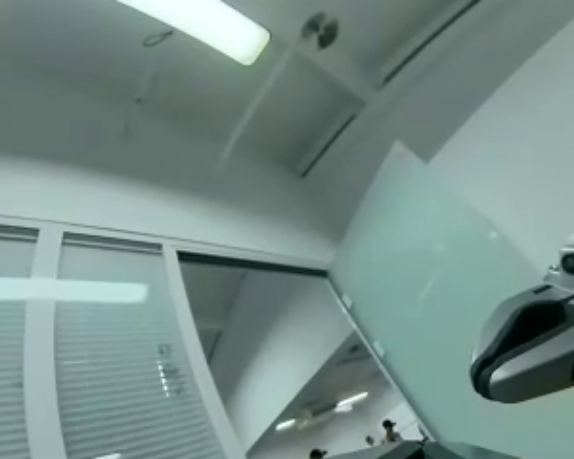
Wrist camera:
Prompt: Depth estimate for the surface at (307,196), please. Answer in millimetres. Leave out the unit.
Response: 2594

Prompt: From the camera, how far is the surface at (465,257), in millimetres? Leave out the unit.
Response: 1059

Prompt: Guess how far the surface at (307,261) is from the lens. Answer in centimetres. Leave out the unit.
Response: 176.1

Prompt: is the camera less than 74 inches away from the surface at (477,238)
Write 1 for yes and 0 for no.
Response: 1

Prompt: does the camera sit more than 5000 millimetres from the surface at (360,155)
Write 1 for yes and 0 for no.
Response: 0

